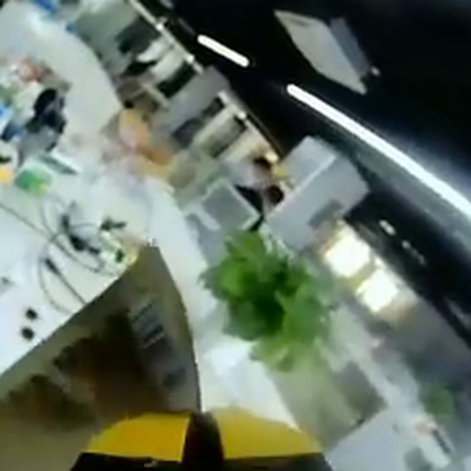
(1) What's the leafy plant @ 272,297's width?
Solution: 0.208 m
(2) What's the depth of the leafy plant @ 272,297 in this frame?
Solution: 0.901 m
